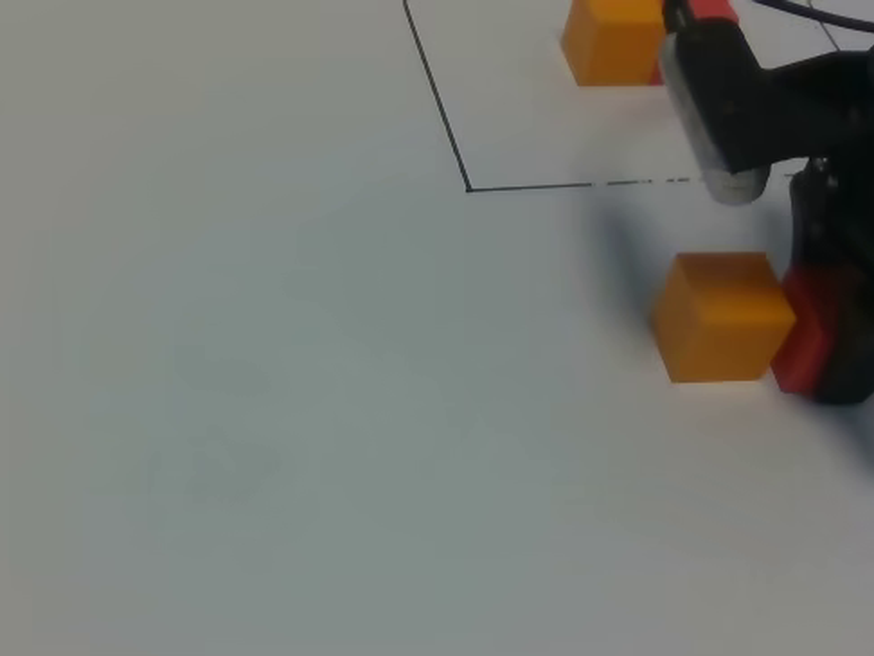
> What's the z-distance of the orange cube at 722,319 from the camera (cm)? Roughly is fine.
Approximately 46 cm.
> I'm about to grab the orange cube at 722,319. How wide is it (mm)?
Approximately 59 mm.
